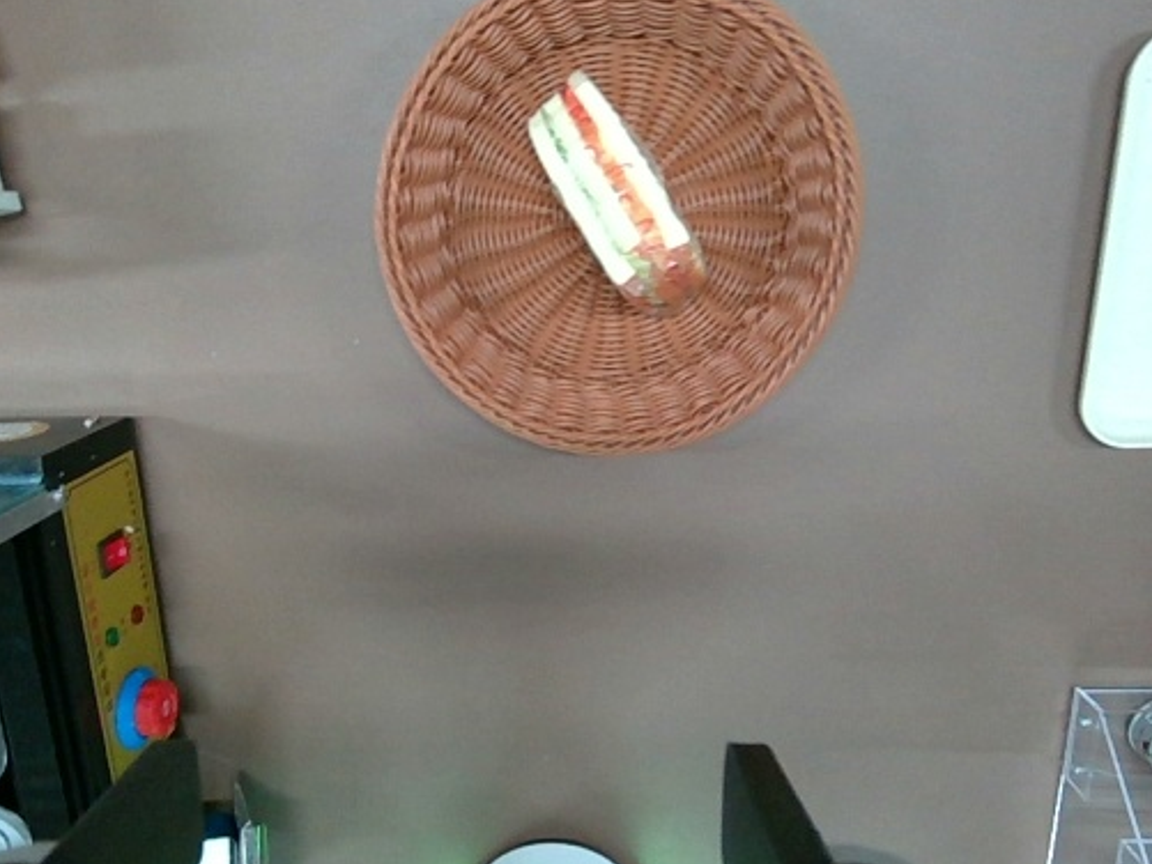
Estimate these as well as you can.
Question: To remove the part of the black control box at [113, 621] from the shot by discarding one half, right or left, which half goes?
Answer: left

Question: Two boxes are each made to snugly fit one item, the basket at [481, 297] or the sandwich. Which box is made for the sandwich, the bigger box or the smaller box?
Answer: the smaller box

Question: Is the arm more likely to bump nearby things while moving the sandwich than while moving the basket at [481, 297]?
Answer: no

